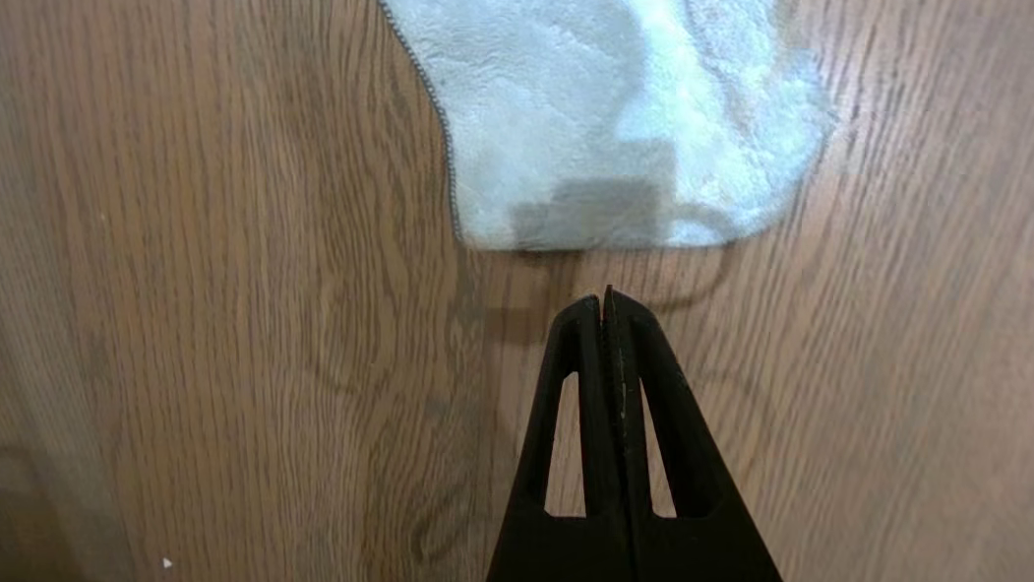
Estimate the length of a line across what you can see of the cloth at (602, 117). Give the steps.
Real span ≈ 17.3 cm
Edge pixels: (441, 117), (831, 117)
Span in pixels = 831 − 441 = 390 px
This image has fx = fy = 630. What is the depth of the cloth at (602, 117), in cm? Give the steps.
Depth = focal length × real span / span in pixels = 630 × 17.3 / 390 = 27.9 cm
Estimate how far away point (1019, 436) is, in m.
0.338
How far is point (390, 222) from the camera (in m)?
0.326
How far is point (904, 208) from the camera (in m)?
0.297
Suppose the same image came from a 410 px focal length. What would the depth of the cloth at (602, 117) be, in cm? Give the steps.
Depth = focal length × real span / span in pixels = 410 × 17.3 / 390 = 18.2 cm
